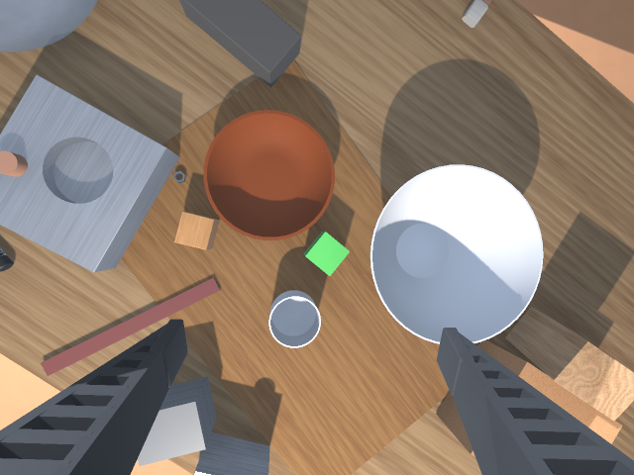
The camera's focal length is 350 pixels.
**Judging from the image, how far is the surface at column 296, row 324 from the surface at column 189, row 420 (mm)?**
118 mm

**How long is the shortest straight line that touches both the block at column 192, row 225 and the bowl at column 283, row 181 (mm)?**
5 mm

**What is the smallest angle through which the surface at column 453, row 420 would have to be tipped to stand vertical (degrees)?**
0 degrees

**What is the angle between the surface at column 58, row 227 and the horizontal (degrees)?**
0 degrees

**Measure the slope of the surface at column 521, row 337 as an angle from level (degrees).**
90 degrees

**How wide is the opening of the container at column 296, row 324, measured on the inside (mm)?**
43 mm

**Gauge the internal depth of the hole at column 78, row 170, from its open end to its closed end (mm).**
14 mm

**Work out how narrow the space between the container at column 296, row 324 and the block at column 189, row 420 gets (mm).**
78 mm

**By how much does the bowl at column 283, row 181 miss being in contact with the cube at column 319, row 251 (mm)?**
12 mm

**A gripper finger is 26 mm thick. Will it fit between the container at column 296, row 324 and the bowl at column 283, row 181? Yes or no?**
yes

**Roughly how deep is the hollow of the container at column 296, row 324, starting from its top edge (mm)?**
29 mm

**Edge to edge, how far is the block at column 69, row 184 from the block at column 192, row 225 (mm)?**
33 mm

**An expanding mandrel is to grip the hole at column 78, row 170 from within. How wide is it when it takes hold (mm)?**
53 mm

